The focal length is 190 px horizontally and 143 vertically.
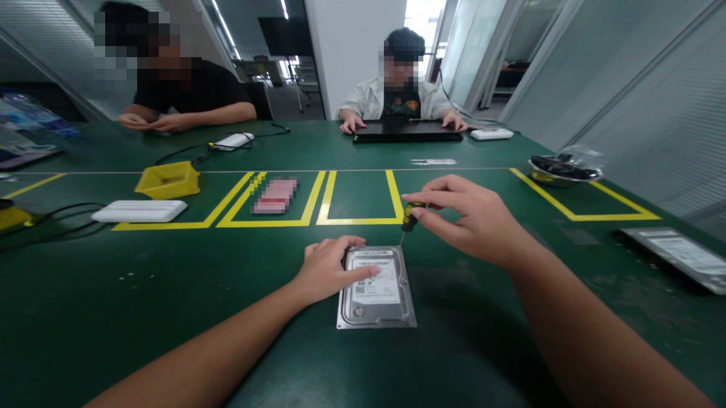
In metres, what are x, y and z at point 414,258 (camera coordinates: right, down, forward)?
(0.093, 0.131, 0.345)

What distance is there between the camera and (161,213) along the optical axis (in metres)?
0.407

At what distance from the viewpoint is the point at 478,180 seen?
0.557 metres

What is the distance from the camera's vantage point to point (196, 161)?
2.095ft

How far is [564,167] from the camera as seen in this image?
47.8cm

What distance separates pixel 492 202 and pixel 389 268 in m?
0.205

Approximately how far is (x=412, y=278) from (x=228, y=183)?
0.558 meters

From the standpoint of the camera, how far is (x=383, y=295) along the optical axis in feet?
0.898

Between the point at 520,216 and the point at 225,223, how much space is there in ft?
2.125

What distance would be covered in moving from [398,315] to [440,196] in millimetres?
217

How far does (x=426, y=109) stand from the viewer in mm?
1031

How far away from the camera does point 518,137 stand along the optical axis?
0.775 meters

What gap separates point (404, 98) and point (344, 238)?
110.4 centimetres

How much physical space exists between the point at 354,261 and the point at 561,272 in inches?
9.61

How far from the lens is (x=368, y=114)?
1057mm

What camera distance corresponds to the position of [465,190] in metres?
0.191

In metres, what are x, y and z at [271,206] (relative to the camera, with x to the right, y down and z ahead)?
(-0.213, 0.007, 0.455)

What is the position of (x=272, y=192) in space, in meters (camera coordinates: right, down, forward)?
(-0.231, -0.039, 0.501)
